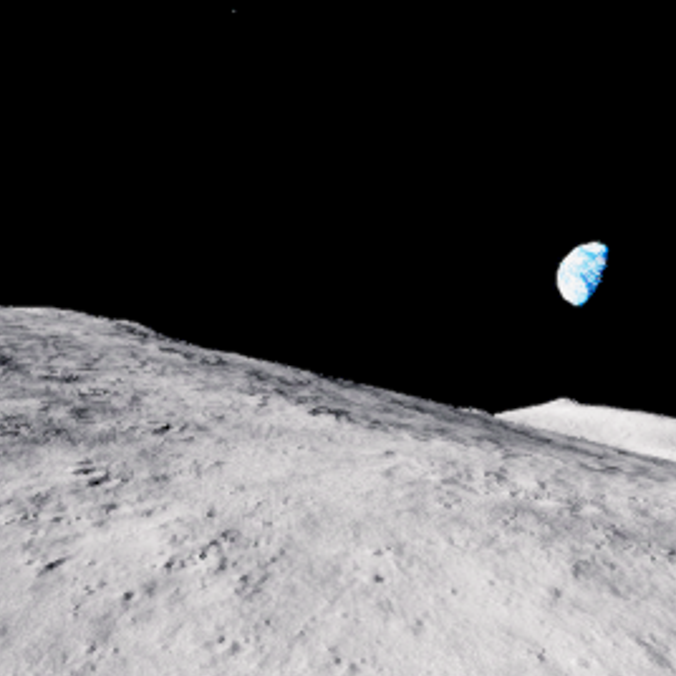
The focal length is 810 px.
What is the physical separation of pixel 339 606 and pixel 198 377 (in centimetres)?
4238

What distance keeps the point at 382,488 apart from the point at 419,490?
1.15m

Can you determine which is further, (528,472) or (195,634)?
(528,472)

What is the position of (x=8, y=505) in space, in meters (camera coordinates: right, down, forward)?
(-6.96, 3.52, 19.92)

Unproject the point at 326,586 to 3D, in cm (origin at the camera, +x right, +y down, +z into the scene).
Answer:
(-2, 465, 1646)

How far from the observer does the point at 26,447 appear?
25534 mm

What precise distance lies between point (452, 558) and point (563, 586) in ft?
8.67

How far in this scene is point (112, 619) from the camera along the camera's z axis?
1463cm

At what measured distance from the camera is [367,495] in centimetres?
2404

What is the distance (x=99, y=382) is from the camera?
42.6 meters

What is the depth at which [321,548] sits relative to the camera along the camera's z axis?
18695mm

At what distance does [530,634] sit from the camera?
47.1ft

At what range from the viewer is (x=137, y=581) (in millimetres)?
16219

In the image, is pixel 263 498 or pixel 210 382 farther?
pixel 210 382

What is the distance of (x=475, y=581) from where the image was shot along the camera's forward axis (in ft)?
55.6

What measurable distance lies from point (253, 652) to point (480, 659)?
11.6 feet

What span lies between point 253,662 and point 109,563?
4.79m

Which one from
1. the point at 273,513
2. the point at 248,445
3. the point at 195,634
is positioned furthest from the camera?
the point at 248,445

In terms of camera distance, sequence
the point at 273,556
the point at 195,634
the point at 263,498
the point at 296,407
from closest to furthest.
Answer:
the point at 195,634 → the point at 273,556 → the point at 263,498 → the point at 296,407

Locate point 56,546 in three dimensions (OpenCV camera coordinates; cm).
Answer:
(-527, 394, 1775)

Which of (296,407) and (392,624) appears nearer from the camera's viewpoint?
(392,624)

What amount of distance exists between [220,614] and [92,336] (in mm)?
63101

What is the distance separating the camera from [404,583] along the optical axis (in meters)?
16.7
